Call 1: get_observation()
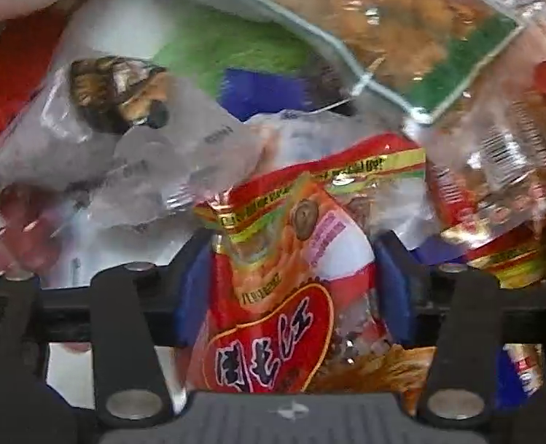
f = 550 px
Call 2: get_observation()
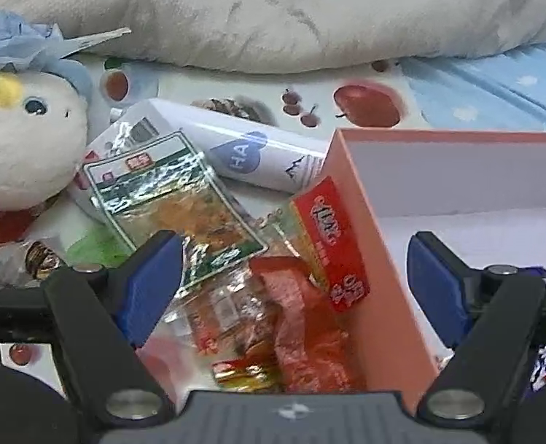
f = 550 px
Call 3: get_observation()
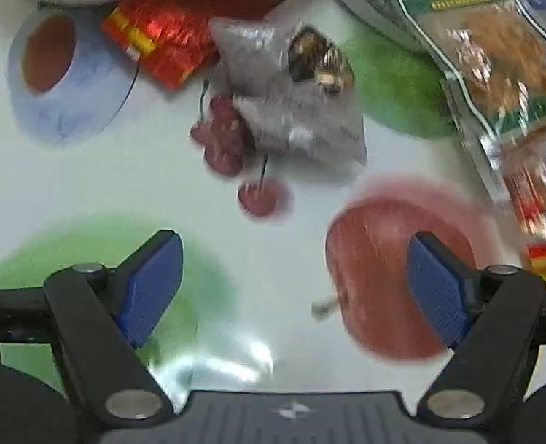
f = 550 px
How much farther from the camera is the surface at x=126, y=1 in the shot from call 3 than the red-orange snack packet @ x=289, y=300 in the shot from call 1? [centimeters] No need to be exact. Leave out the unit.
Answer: 11
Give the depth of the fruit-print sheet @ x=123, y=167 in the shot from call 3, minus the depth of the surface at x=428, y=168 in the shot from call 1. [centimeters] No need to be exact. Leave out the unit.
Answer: 4
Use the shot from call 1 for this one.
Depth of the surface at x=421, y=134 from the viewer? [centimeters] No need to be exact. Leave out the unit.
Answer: 20
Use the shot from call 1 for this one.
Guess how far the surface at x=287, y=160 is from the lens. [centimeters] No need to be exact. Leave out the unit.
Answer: 16
